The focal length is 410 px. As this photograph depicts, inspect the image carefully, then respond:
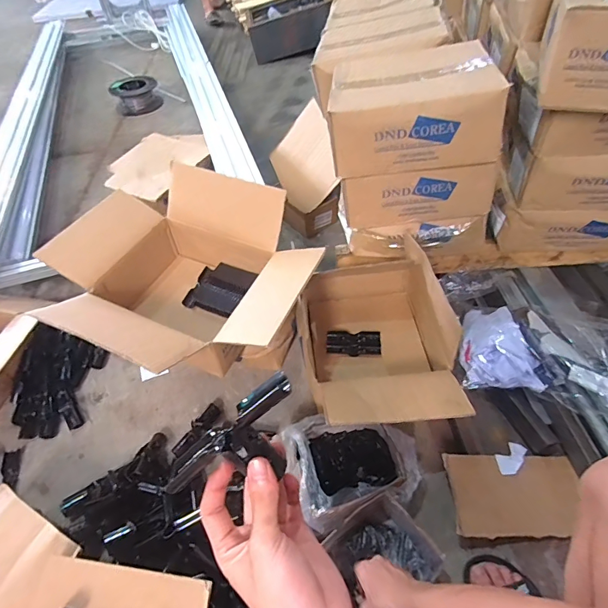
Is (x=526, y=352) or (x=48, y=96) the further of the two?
(x=48, y=96)

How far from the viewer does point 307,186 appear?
4.141 ft

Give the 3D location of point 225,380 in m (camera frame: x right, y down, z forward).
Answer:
(-0.194, 0.189, 1.005)

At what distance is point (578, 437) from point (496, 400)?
160 mm

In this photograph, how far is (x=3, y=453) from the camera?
0.896m

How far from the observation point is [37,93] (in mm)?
1802

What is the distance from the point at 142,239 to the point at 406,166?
2.004 feet

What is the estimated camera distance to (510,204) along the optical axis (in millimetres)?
912

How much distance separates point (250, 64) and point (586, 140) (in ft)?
6.694

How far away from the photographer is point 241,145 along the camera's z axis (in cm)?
133.3

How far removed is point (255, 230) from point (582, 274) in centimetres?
85.9

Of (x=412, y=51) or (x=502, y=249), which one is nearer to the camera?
(x=412, y=51)

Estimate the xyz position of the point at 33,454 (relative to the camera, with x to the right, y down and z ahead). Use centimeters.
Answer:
(-59.4, 32.9, 89.4)

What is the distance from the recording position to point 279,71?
217.7 cm

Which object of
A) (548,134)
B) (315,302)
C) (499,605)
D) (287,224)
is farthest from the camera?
(287,224)

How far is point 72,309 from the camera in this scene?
740 mm

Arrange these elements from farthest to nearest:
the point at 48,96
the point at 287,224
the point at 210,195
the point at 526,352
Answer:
the point at 48,96 → the point at 287,224 → the point at 210,195 → the point at 526,352

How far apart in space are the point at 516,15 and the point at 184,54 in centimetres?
155.7

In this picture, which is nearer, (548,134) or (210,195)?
(548,134)

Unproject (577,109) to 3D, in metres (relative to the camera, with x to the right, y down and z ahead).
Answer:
(0.453, -0.322, 0.673)

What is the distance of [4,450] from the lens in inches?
35.34

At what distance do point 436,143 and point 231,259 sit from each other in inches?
20.80

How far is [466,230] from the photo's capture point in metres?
0.927
